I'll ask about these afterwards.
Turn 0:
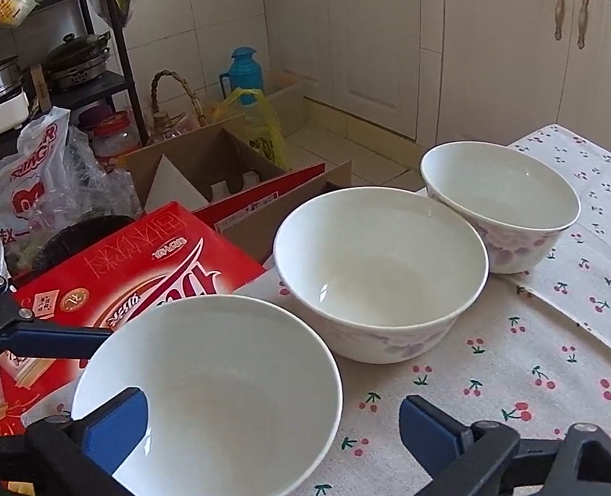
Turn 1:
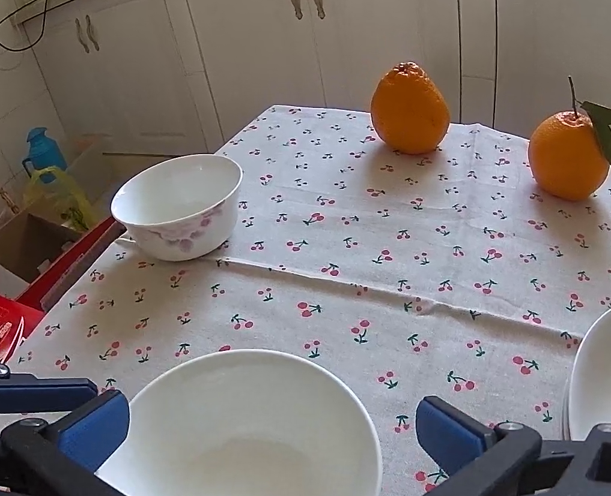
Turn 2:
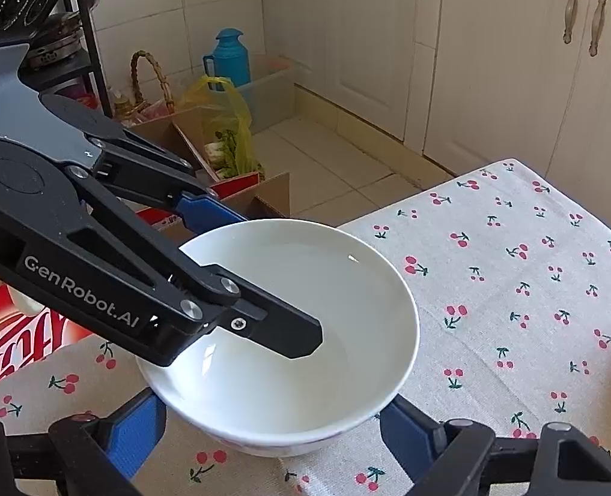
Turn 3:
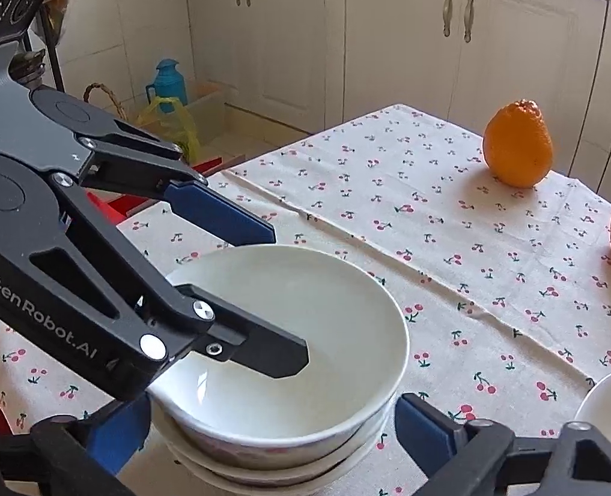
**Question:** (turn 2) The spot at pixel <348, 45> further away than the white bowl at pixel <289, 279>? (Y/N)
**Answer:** Y

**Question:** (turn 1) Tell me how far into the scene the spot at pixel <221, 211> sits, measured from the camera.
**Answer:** It's roughly 13.0 inches from the lens.

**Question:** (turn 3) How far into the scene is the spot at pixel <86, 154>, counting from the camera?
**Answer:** Around 5.9 inches.

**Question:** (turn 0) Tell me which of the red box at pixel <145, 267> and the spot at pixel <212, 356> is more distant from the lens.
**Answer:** It would be the red box at pixel <145, 267>.

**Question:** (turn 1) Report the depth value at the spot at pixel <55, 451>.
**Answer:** It's 2.8 inches away.

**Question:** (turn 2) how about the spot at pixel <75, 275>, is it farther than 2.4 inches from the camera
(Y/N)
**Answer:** Y

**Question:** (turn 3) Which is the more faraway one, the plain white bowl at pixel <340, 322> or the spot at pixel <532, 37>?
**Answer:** The spot at pixel <532, 37> sits farther back.

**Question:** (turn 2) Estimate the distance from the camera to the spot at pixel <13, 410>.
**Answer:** About 7.4 inches from the camera.

